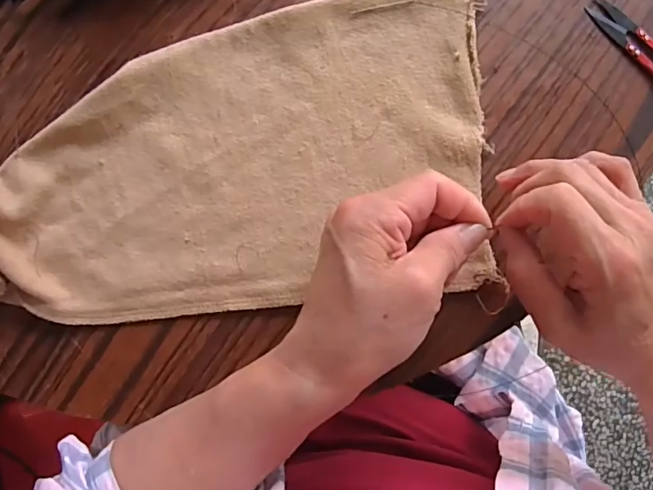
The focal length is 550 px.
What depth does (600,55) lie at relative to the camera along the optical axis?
0.306 metres

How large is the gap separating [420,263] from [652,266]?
10.6cm

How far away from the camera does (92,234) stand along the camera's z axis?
1.004 feet

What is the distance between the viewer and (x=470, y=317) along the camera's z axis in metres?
0.301

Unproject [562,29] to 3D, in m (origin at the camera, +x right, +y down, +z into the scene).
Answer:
(0.150, -0.136, 0.309)

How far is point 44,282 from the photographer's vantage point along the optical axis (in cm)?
30.1

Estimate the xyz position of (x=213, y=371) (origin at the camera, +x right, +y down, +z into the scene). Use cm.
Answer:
(-6.5, 7.2, 30.5)

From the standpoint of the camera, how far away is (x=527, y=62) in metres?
0.307

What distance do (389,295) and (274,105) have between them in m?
0.143

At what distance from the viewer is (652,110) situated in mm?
308

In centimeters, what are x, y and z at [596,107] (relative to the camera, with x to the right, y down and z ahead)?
(16.7, -8.4, 30.4)

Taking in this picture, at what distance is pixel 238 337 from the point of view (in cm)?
30.7

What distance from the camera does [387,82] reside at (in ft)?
1.003

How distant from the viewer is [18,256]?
296mm
